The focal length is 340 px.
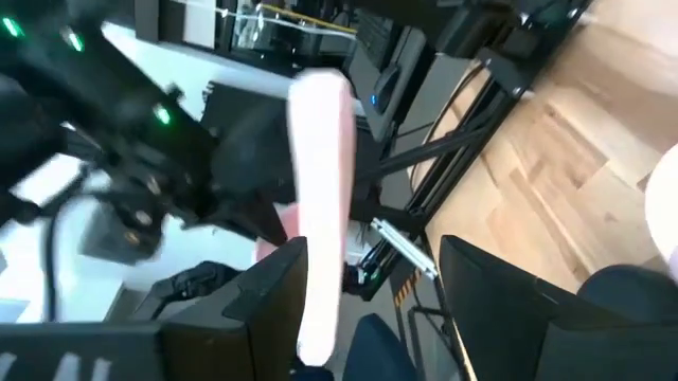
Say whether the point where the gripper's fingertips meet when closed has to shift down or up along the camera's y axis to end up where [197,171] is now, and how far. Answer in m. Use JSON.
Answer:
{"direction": "up", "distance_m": 0.031}

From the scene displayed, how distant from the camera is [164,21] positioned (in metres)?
3.246

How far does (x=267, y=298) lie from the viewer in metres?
0.065

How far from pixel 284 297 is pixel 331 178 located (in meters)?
0.117

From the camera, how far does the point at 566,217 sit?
392mm

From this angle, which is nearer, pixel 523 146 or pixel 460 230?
pixel 523 146

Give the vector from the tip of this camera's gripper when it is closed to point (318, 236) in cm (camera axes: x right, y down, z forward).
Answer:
(-2.7, 0.8, 9.3)

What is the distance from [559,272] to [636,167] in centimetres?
13.3

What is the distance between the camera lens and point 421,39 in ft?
2.534

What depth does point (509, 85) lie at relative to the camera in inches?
19.62

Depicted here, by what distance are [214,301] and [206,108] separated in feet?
11.945

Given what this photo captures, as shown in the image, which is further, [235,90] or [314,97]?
[235,90]

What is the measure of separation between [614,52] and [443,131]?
13.36 inches

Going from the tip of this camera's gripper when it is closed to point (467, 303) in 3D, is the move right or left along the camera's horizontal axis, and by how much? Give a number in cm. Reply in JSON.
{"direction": "right", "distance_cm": 2.0}

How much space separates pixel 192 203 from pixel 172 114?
0.056 metres

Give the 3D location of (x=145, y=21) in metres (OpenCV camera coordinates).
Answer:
(-1.845, -1.561, 3.119)

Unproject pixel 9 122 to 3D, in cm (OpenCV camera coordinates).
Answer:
(-16.8, -3.5, 17.0)

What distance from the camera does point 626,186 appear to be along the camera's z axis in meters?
0.335

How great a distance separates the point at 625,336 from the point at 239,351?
0.054 metres

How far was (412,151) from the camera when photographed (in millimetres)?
581

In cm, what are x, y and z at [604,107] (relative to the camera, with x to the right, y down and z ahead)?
(28.6, -9.4, 37.8)

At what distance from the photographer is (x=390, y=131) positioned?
34.03 inches

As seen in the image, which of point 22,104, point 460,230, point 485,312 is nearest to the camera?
point 485,312

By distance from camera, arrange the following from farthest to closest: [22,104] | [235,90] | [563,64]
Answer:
1. [235,90]
2. [563,64]
3. [22,104]

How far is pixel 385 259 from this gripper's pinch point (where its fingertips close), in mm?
707

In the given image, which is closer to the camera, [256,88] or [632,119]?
[632,119]

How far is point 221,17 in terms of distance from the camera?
3.300 meters
